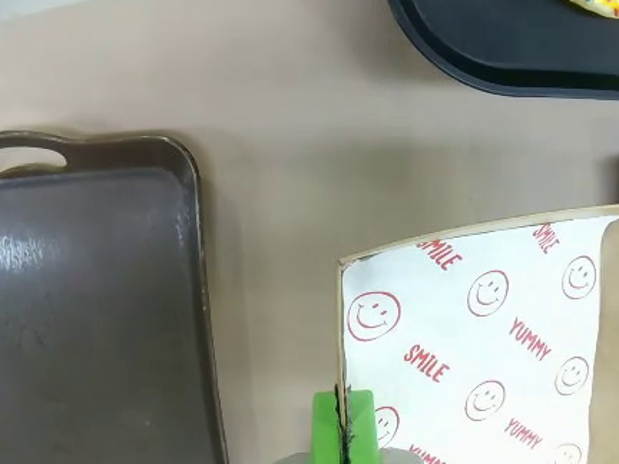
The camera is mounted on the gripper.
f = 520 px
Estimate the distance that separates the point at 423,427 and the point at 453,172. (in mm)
Approximately 203 mm.
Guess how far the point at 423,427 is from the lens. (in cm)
Approximately 15.5 cm.
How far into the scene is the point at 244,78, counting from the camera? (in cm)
Approximately 32.1 cm.
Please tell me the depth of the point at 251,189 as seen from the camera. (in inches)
Approximately 13.0 in.
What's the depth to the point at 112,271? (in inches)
Approximately 13.5 in.
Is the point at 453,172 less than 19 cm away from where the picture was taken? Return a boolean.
False
